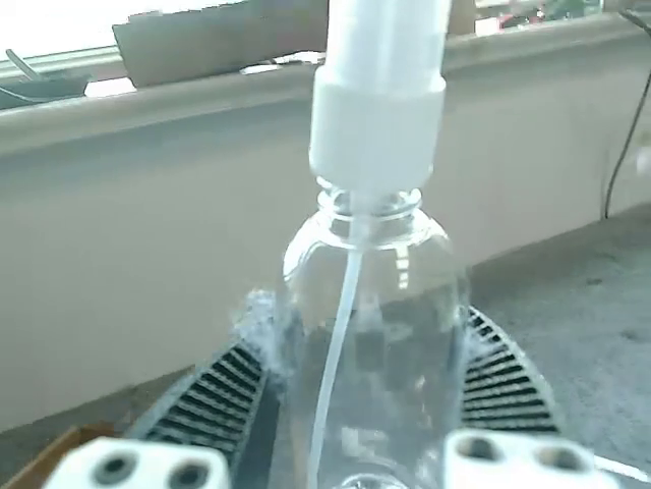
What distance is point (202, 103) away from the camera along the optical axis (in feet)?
1.320

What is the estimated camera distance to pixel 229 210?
0.464 meters

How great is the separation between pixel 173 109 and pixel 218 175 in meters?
0.077

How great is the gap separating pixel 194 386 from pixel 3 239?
39.6cm

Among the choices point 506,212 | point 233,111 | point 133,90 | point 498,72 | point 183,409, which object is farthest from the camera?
point 506,212

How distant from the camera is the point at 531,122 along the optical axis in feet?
1.862

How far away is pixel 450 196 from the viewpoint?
553 millimetres

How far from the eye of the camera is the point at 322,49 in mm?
413

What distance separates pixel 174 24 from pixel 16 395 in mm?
369

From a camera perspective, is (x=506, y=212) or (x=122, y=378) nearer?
(x=122, y=378)

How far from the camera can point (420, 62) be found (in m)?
0.085

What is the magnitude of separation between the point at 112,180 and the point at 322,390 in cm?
37.6

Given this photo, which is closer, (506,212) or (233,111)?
(233,111)

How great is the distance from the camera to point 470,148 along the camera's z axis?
0.547m

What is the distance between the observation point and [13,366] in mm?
429

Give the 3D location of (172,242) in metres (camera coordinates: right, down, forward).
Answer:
(-0.150, -0.001, 0.452)

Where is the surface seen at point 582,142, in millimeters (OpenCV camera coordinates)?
(337, -132, 603)
